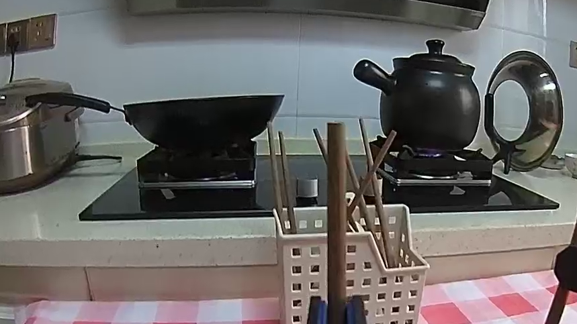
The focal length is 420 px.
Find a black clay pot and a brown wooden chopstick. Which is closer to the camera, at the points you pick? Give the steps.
Black clay pot: pixel (430, 96), depth ≈ 74.7 cm
Brown wooden chopstick: pixel (336, 237), depth ≈ 13.6 cm
Comparison: 13.6 < 74.7
Answer: brown wooden chopstick
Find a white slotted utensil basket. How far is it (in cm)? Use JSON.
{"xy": [386, 284], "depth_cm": 40.1}
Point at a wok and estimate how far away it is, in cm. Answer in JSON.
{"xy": [205, 116], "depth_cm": 63.0}
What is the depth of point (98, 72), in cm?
91.0
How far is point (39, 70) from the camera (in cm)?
86.4
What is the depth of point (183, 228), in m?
0.516
